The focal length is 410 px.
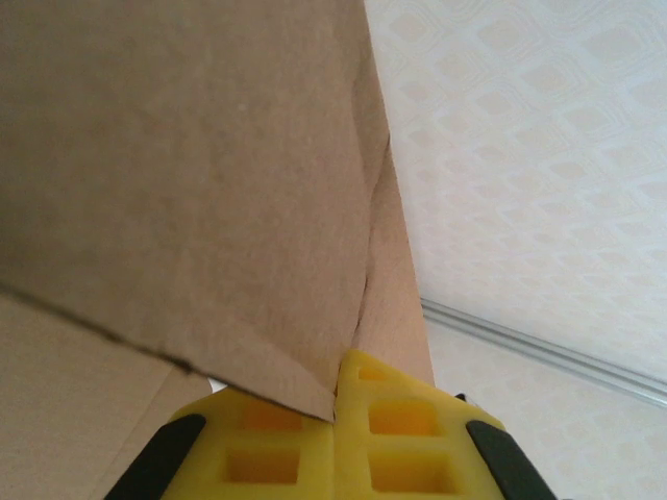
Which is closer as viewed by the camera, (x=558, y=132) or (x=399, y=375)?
(x=399, y=375)

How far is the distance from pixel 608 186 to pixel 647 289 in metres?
0.186

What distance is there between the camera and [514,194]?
0.432m

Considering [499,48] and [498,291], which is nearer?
[499,48]

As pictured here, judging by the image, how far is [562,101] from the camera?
12.18 inches

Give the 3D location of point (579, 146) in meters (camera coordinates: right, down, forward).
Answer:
(0.206, -0.085, 0.336)

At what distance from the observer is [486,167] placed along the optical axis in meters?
0.417

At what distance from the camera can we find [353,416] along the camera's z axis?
6.5cm

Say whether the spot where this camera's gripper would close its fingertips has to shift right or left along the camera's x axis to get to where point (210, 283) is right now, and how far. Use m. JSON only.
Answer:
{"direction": "left", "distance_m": 0.017}

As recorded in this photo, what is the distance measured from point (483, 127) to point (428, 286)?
0.466 meters

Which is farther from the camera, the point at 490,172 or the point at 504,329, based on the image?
the point at 504,329

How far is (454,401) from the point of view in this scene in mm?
70

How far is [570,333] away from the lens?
0.674 meters

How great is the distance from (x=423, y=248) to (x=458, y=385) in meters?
0.306

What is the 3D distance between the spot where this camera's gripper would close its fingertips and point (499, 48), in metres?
0.294

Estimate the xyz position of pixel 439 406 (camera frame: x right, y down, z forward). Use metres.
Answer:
(0.018, 0.027, 0.068)

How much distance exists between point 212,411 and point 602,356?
809mm

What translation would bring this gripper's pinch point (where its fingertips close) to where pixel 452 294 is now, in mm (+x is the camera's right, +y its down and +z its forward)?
(228, 58, 677)

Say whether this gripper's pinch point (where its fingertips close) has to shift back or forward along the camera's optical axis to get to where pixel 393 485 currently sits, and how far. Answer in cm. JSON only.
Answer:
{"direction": "back", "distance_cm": 3.6}

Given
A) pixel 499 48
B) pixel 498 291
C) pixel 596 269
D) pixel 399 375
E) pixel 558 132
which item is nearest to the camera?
pixel 399 375

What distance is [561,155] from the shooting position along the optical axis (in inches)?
13.96

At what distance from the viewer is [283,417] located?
0.070 m

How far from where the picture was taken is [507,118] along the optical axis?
34.9 centimetres

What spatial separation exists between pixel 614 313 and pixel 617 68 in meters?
0.397

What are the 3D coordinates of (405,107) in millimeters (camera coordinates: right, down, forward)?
(72, -138, 399)

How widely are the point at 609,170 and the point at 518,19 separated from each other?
15.7 centimetres

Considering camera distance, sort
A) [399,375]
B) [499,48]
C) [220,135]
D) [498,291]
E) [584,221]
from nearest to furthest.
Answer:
[220,135]
[399,375]
[499,48]
[584,221]
[498,291]
